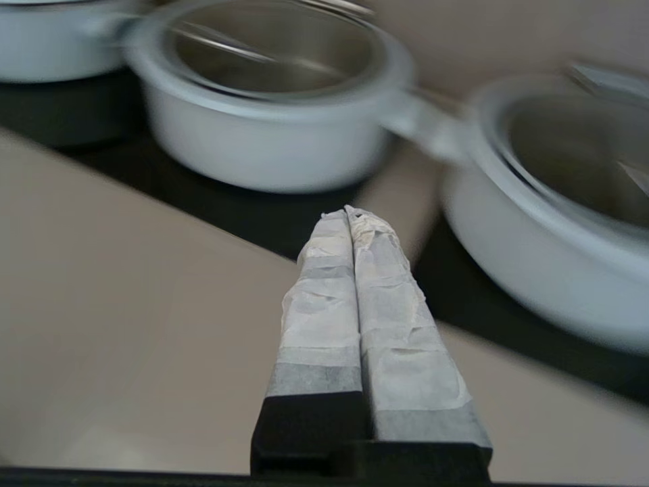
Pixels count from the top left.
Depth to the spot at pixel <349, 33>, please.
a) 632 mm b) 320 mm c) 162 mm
a) 632 mm
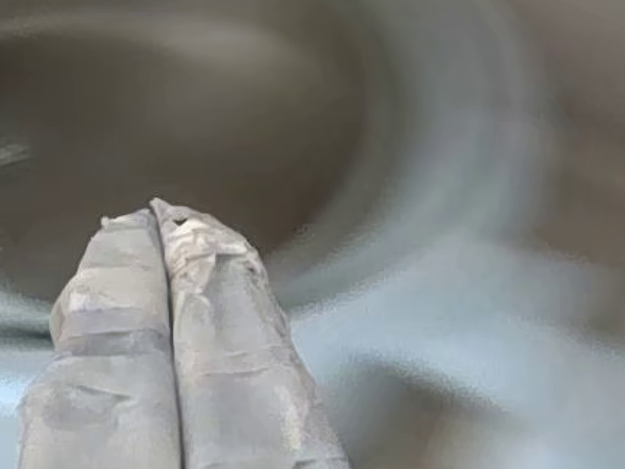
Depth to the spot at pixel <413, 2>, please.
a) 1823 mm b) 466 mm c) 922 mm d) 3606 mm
b) 466 mm
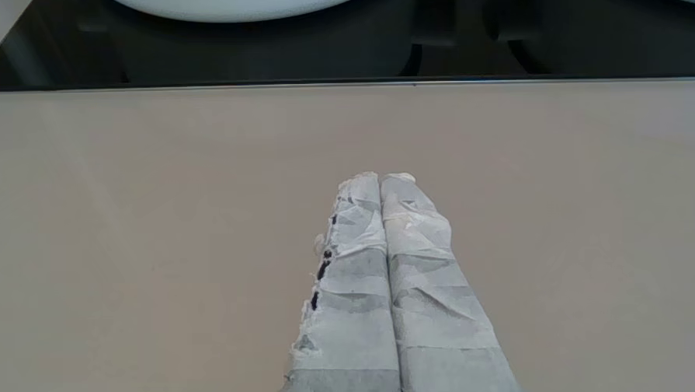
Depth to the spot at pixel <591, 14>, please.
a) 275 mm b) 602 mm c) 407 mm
c) 407 mm
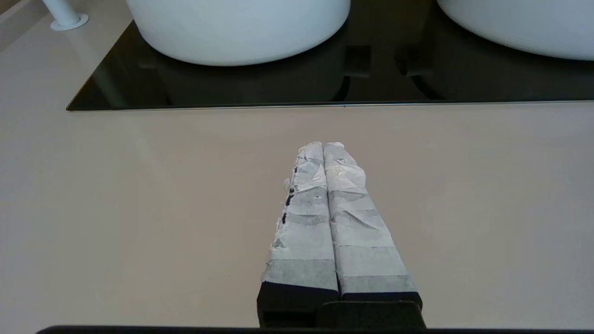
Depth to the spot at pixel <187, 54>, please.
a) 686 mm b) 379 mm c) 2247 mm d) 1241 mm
b) 379 mm
